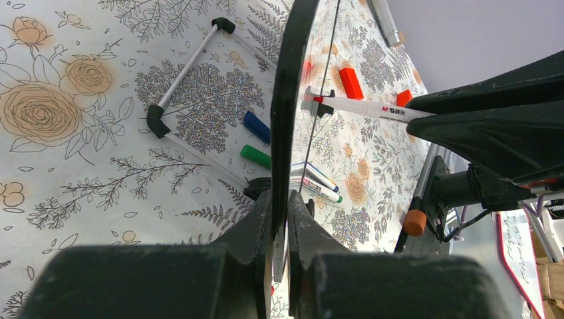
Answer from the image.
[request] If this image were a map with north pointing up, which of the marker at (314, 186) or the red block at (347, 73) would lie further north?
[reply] the red block
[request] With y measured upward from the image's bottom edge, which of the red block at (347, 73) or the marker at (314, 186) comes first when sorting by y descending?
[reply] the red block
